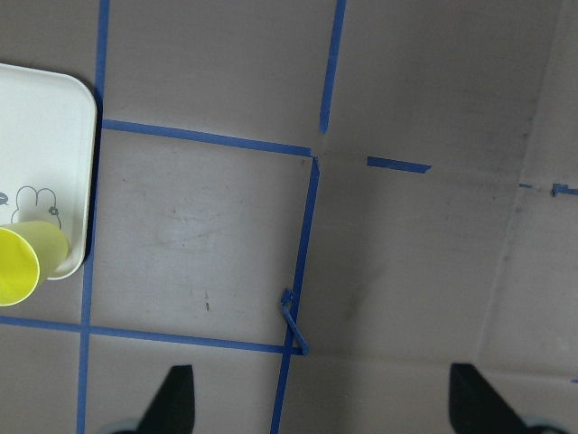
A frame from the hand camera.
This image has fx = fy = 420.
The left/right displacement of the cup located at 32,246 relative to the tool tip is 25.4 centimetres to the left.
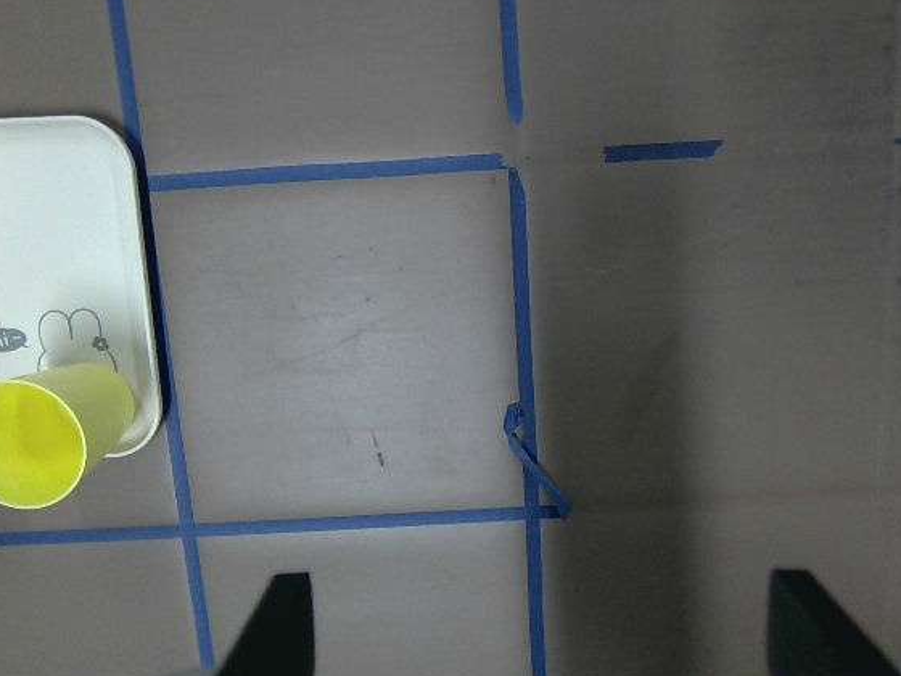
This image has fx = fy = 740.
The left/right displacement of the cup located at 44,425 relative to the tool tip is 29.8 centimetres to the left.
